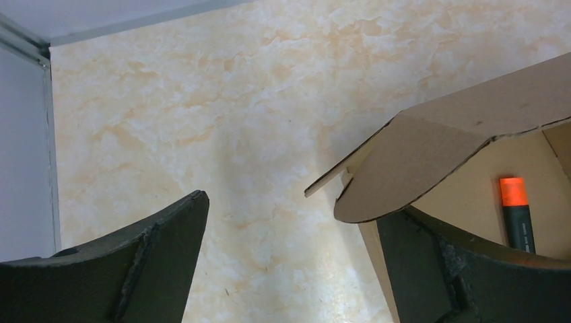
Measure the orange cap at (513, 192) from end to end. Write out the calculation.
Actual size ≈ 3.2 cm
Edge pixels: (512, 178), (515, 205)
Size in the image = √((515 − 512)² + (205 − 178)²) = 27 px
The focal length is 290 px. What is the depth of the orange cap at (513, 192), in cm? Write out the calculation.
Distance from the camera = focal length × actual size / size in the image = 290 × 3.2 / 27 = 34.4 cm
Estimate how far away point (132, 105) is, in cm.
40.3
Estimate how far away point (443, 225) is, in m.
0.10
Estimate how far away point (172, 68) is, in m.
0.41
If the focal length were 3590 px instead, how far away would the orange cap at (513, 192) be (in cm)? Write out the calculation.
Distance from the camera = focal length × actual size / size in the image = 3590 × 3.2 / 27 = 425.5 cm
